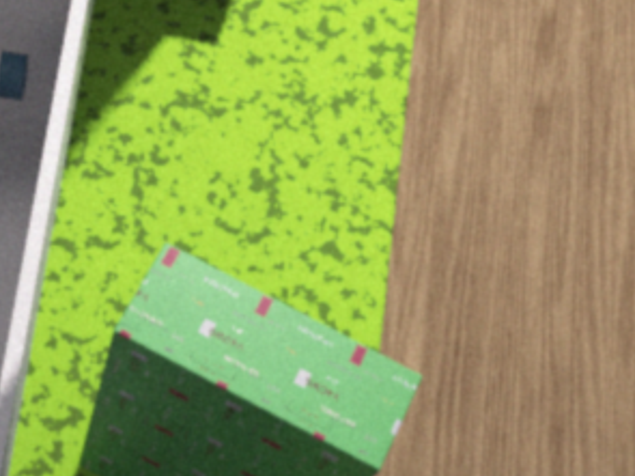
Work out how far point (446, 72) is from point (513, 378).
[A] 48.1 cm
[B] 101.7 cm
[C] 147.8 cm
[D] 69.9 cm
-> A
Work out how far point (50, 184) is from point (54, 37).
[A] 57.5 cm
[B] 33.6 cm
-> B
Work out how far point (371, 369) is from point (438, 296).
[A] 113.6 cm
[B] 54.9 cm
-> A
Which is closer to where the photo was taken from, point (54, 37) or point (50, 184)?
[A] point (50, 184)
[B] point (54, 37)
-> A
Quick one: depth of point (446, 72)?
[A] 118.6 cm
[B] 597.0 cm
[C] 348.3 cm
[D] 203.3 cm
-> D
Is point (438, 296) further away from the camera than point (229, 151)?
[A] No
[B] Yes
-> B
between point (371, 369) and point (513, 378) which is further from camera
[A] point (371, 369)
[B] point (513, 378)
-> B
